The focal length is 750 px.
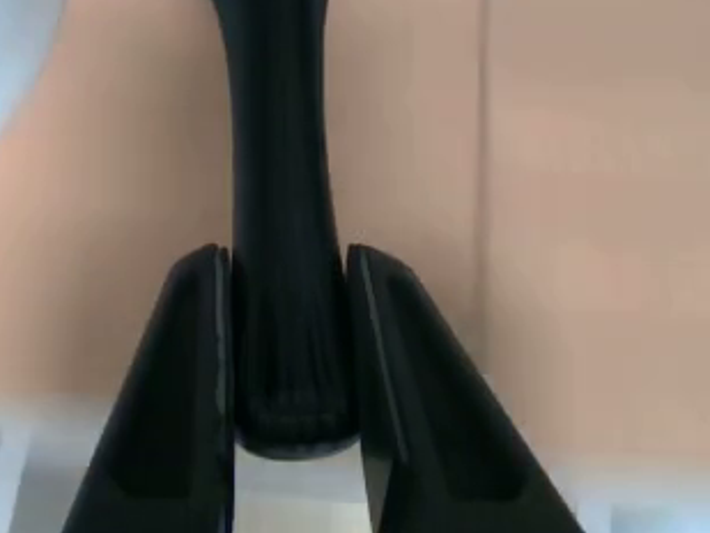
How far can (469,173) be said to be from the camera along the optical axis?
7.95 inches

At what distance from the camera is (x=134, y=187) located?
0.19 metres

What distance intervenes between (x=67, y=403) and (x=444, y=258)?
9.7 centimetres

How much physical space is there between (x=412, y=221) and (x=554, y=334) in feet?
0.14

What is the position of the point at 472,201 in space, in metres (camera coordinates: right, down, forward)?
(0.029, -0.016, 0.199)

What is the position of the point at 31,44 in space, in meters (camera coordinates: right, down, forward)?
(-0.086, -0.059, 0.193)

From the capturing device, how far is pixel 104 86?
201 mm

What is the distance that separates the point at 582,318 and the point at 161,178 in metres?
0.11

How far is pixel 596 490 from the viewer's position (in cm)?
17.7

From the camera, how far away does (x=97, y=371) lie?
17.1cm

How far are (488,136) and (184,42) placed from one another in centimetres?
8.7

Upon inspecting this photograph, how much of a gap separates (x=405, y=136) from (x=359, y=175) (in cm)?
1.7

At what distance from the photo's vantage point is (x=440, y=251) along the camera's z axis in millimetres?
192

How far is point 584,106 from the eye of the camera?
215 millimetres

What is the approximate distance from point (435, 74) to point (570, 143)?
0.04 m

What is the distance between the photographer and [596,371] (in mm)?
184

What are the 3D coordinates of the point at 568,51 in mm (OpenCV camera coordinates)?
(57, -59, 222)

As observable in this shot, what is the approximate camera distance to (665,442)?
0.18 meters
